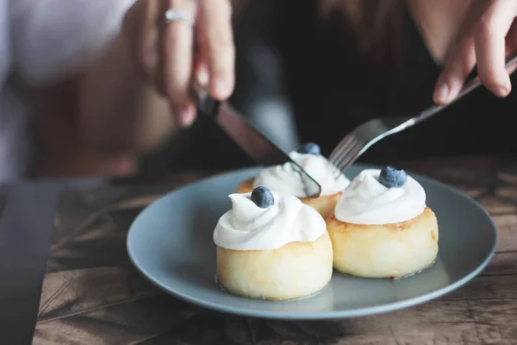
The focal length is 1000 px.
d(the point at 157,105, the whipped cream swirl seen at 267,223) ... 39.6 centimetres
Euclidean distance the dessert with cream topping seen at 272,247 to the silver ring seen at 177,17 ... 22.2 centimetres
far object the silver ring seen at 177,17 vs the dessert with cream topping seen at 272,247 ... the silver ring
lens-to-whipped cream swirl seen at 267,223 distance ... 51.2 centimetres
